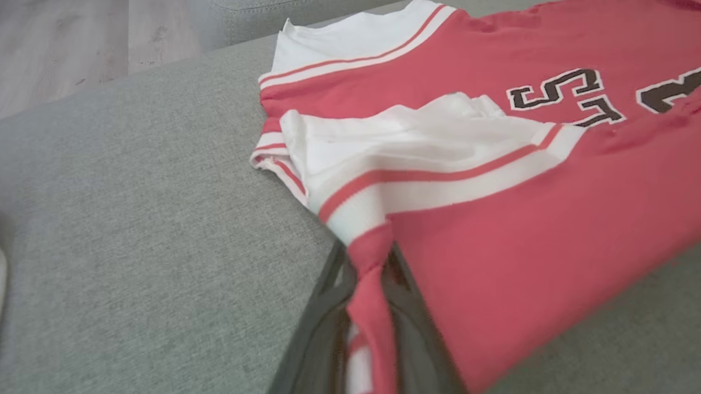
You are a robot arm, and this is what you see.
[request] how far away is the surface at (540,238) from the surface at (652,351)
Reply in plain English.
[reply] The direct distance between the surface at (652,351) and the surface at (540,238) works out to 0.059 meters.
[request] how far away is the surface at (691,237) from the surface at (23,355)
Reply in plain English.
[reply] The direct distance between the surface at (23,355) and the surface at (691,237) works out to 0.269 meters.
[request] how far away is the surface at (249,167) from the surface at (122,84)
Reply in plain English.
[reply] The direct distance between the surface at (122,84) and the surface at (249,167) works out to 0.185 meters.
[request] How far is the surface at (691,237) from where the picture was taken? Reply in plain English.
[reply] The surface at (691,237) appears at a camera distance of 0.123 meters.
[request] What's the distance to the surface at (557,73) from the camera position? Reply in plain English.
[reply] The surface at (557,73) appears at a camera distance of 0.213 meters.
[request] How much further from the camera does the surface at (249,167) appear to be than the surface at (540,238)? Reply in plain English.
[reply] How much farther the surface at (249,167) is than the surface at (540,238) from the camera: 0.059 meters.
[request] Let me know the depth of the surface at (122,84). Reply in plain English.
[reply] The distance between the lens and the surface at (122,84) is 0.286 meters.
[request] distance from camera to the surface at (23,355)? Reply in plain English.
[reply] The range from the camera to the surface at (23,355) is 0.127 meters.
